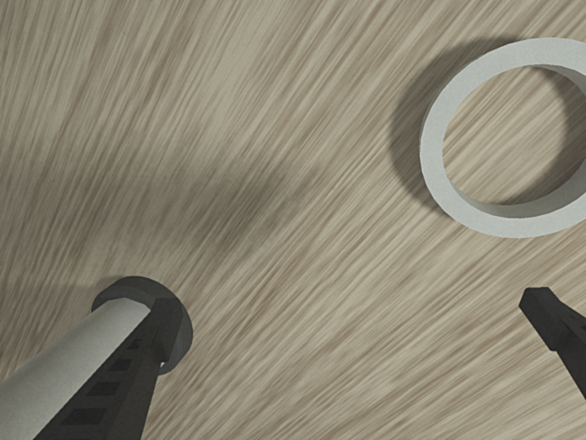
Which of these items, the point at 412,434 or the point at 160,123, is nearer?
the point at 160,123

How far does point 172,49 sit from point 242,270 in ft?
0.53

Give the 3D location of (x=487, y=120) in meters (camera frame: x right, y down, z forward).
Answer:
(0.108, -0.055, 0.209)

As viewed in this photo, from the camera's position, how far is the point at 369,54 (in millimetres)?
214

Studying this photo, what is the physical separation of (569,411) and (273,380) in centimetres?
21.2

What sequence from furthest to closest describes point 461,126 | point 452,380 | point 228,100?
1. point 452,380
2. point 228,100
3. point 461,126

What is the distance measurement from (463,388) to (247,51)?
0.27 m

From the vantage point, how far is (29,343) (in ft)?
1.29

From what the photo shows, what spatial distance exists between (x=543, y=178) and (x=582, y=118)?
35 mm

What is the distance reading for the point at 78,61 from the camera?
0.877 ft

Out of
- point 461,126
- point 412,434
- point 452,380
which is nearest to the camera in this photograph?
point 461,126

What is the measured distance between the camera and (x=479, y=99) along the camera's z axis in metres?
0.21

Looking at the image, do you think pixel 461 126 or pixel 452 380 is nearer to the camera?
pixel 461 126

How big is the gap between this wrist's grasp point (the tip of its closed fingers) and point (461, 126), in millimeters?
151

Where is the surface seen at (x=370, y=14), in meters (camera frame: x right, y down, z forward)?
(0.043, -0.114, 0.208)

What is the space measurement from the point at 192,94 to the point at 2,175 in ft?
0.66

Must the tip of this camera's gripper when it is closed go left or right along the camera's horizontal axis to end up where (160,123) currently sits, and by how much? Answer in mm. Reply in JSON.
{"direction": "left", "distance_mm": 111}

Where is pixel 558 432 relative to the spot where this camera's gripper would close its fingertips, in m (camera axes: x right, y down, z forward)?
(0.167, 0.122, 0.149)

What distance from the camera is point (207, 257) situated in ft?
0.96

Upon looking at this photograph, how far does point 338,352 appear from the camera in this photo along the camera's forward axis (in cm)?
28.8

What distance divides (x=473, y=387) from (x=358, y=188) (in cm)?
16.5

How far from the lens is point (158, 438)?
38.5 cm

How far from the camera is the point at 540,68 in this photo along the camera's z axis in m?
0.19

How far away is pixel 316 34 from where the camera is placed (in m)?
0.22

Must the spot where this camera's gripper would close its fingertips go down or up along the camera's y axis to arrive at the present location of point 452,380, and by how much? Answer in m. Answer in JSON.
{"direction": "down", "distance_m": 0.091}

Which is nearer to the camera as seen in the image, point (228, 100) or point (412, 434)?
point (228, 100)

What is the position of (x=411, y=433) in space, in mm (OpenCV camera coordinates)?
(93, 167, 294)
